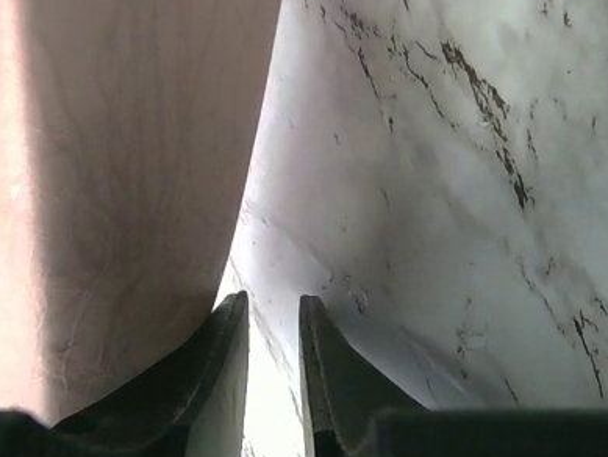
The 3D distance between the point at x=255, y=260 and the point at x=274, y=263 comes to 0.8 centimetres.
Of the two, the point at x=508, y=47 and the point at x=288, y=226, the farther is the point at x=288, y=226.
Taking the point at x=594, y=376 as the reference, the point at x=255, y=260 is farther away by 6.8 centimetres.
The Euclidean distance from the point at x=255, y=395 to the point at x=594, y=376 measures 11.2 centimetres.
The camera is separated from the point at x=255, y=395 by 18.8 centimetres.
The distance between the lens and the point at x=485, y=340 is 11.4 centimetres.
